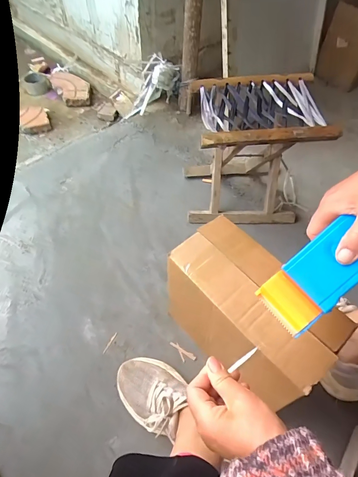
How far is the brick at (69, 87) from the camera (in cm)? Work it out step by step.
Edges: (52, 87), (90, 87)
Real size ≈ 14.8 cm
Size in pixels = 90 - 52 = 38 px
Focal length ≈ 310 px
Depth = focal length · real size / size in pixels = 310 · 14.8 / 38 = 120.7 cm
